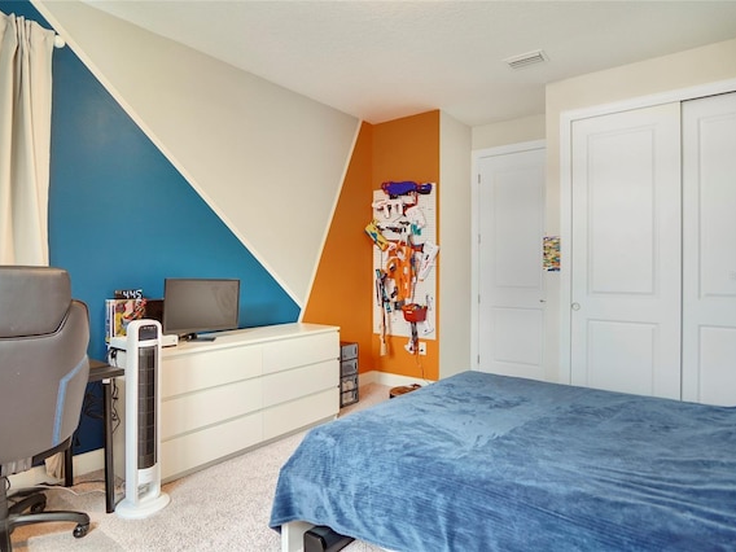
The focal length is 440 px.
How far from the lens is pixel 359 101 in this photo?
13.6 ft

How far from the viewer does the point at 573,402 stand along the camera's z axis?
214cm

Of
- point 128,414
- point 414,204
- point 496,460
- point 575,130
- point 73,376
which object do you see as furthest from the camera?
point 414,204

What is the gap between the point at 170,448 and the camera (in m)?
2.47

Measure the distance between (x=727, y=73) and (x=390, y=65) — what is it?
2.31m

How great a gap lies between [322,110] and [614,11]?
246cm

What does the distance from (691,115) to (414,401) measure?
2.90 m

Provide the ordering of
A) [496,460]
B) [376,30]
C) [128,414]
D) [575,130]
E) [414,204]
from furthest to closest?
[414,204]
[575,130]
[376,30]
[128,414]
[496,460]

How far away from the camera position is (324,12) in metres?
2.67

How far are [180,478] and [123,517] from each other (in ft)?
1.45

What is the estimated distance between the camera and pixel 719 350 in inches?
120

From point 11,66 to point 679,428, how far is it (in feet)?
11.7

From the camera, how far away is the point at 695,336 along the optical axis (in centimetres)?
313

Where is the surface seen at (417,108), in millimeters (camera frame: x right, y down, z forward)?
(488, -1652, 4328)

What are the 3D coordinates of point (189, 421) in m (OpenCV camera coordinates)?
(-1.05, 0.85, 2.56)

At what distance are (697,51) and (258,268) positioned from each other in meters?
3.61

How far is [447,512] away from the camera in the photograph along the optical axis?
1.36 meters

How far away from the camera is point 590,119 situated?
3.52 metres

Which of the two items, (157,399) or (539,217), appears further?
(539,217)

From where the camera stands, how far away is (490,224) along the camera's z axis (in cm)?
476

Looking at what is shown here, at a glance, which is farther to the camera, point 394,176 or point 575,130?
point 394,176

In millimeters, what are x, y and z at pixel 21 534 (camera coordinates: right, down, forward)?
(-1572, 1172, 1966)

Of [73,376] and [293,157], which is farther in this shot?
[293,157]
